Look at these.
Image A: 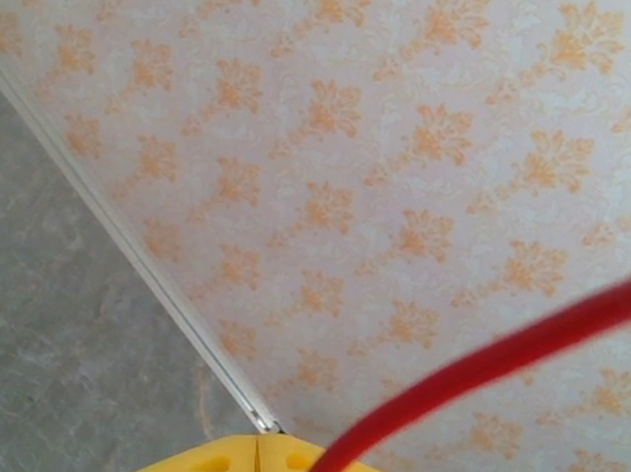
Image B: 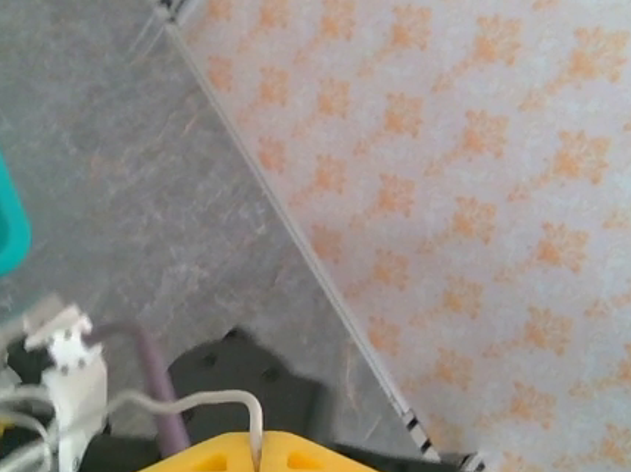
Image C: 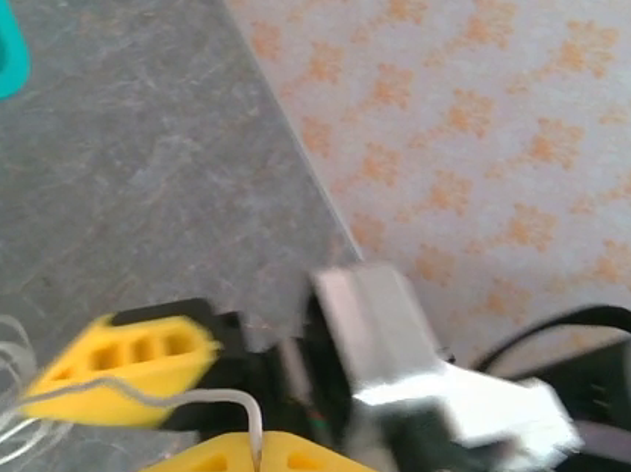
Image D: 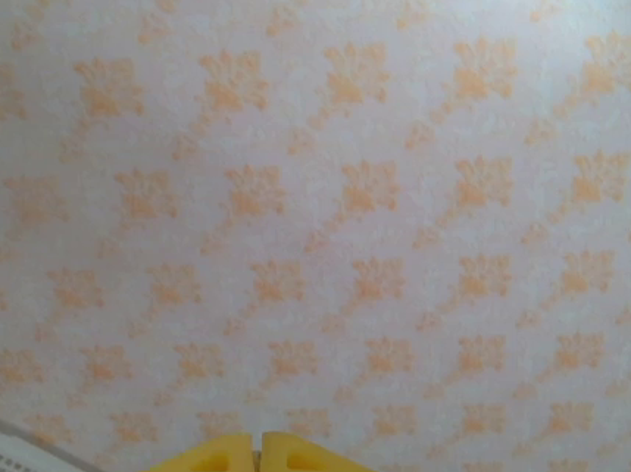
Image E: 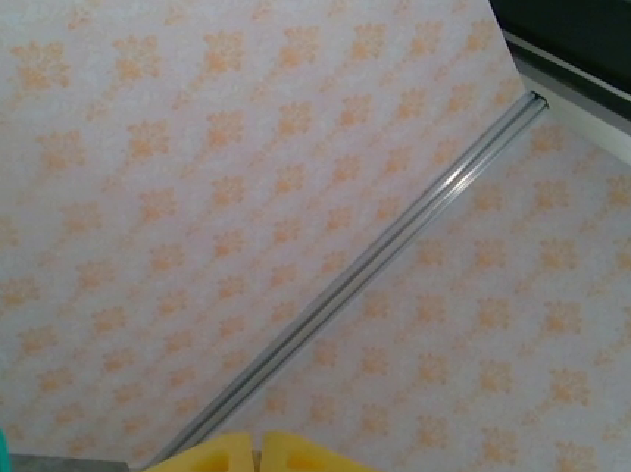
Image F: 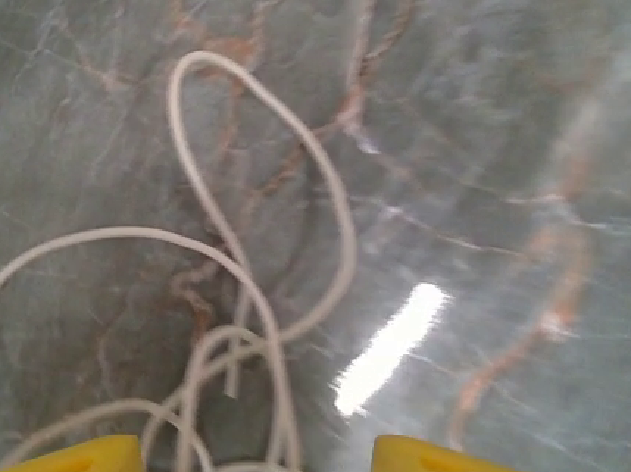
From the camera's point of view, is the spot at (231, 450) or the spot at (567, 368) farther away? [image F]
The spot at (567, 368).
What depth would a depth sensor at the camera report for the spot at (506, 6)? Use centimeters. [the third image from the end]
43.1 centimetres.
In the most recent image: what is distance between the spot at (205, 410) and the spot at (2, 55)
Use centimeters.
7.9 centimetres.
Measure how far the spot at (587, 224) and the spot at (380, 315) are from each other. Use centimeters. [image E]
33.4 centimetres.
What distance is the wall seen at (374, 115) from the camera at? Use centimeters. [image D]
46.2 centimetres.
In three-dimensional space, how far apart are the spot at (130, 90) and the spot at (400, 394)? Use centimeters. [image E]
61.0 centimetres.
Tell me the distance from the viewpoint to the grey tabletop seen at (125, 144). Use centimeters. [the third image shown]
48.8 centimetres.
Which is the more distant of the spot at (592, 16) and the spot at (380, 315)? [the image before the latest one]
The spot at (592, 16).
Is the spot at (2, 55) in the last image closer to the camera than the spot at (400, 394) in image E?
Yes.
